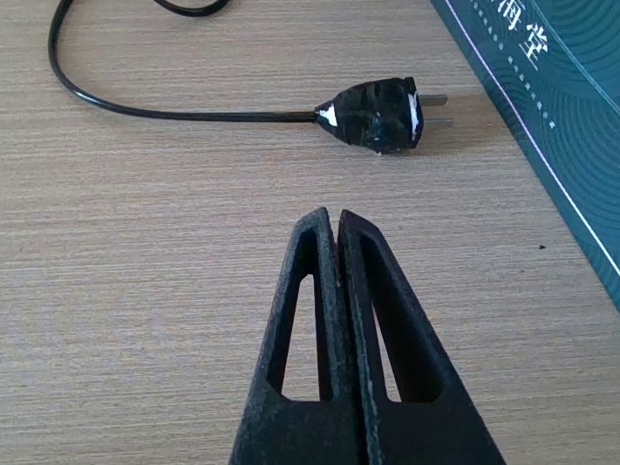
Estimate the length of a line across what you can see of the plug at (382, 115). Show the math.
Real size ≈ 2.9 cm
Endpoints: (376, 81), (389, 152)
Apparent size = √((389 − 376)² + (152 − 81)²) = 72 px
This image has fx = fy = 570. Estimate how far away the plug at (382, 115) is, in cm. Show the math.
Depth = focal length × real size / apparent size = 570 × 2.9 / 72 = 23.0 cm
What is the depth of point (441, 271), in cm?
22.5
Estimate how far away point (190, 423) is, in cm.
19.4
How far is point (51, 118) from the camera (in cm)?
24.4
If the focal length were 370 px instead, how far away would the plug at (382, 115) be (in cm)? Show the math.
Depth = focal length × real size / apparent size = 370 × 2.9 / 72 = 14.9 cm
